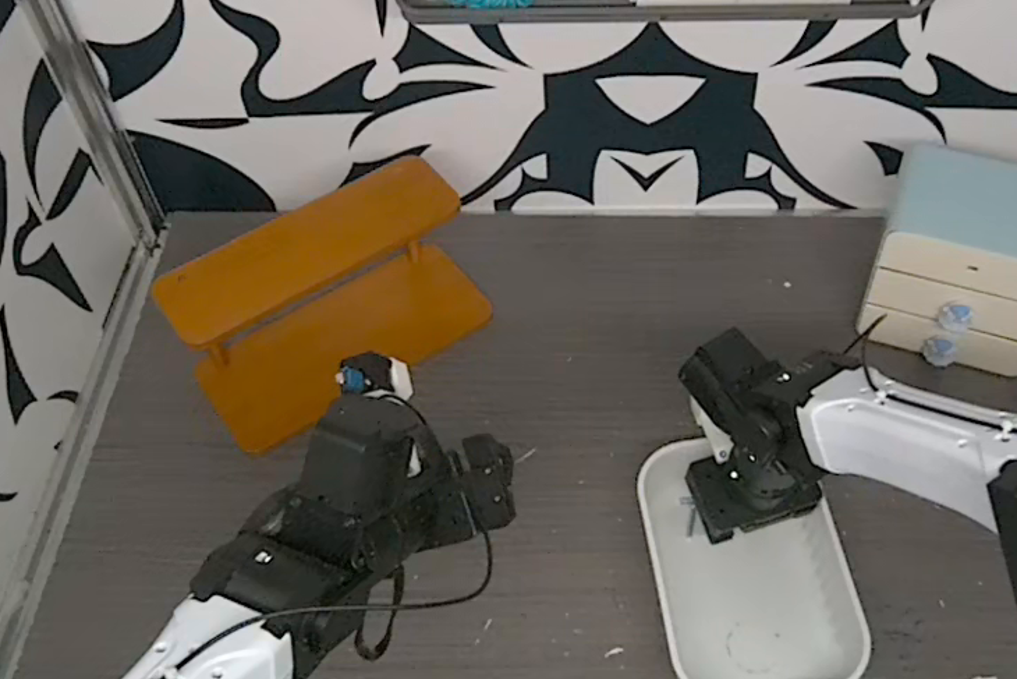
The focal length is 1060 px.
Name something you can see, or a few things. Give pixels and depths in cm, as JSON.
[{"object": "orange two-tier shelf", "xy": [280, 310], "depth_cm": 96.1}, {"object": "blue cream drawer box", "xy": [974, 257], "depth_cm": 98.6}]
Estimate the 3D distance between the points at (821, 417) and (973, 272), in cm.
37.9
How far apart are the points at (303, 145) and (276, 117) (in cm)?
4.7
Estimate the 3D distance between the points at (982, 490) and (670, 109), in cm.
69.4
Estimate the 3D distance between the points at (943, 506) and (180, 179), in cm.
94.2
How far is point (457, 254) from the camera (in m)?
1.171
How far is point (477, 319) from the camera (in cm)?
112.4
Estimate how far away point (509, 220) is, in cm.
125.1
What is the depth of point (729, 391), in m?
0.794
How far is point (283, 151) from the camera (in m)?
1.188
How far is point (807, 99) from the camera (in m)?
1.146
